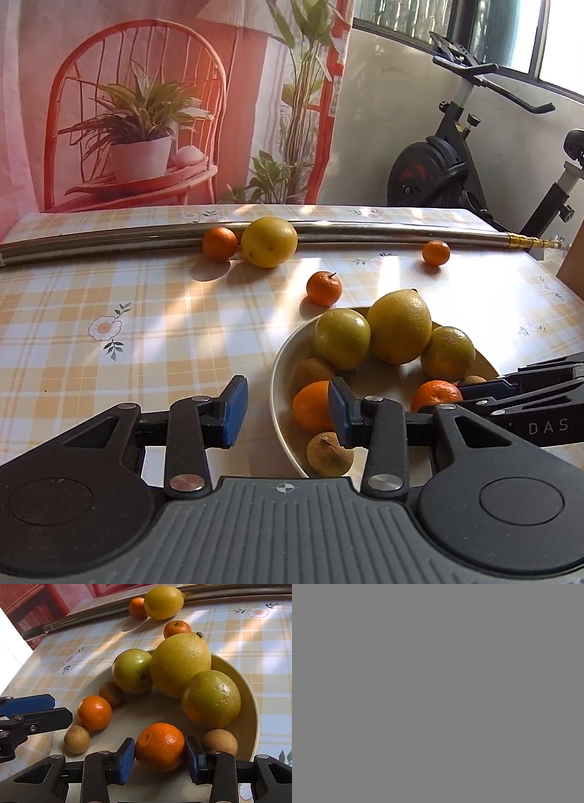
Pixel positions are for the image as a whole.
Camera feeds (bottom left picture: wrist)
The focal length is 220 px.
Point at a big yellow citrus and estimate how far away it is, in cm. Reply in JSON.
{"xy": [180, 665], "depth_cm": 18.2}
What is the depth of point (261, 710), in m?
0.179
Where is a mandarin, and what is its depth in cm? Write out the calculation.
Pixel: (160, 746)
Endpoints: (160, 722), (160, 772)
Size in the image = 772 - 722 = 50 px
Physical size ~ 3.2 cm
Distance = focal length * physical size / size in the image = 220 * 3.2 / 50 = 14.1 cm
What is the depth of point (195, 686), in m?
0.166
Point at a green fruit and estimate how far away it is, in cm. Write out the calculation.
Pixel: (132, 670)
Endpoints: (131, 649), (132, 693)
Size in the image = sqrt((132 - 131)**2 + (693 - 649)**2) = 44 px
Physical size ~ 4.6 cm
Distance = focal length * physical size / size in the image = 220 * 4.6 / 44 = 23.0 cm
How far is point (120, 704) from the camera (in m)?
0.238
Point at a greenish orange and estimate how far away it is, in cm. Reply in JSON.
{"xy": [211, 702], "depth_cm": 15.6}
